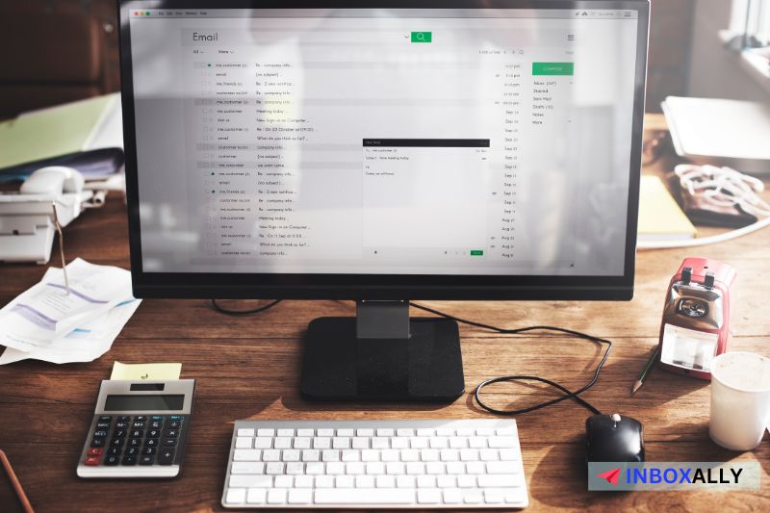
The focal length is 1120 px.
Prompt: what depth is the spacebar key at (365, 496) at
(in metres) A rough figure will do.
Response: 1.03 m

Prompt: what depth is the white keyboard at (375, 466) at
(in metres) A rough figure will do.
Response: 1.06 m

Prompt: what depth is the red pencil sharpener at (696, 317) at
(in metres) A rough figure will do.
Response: 1.18 m

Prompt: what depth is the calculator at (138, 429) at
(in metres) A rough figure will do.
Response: 1.10 m

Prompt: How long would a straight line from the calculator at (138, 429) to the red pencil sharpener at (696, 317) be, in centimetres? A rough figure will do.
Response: 58 cm

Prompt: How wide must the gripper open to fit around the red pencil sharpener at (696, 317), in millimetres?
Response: 71 mm

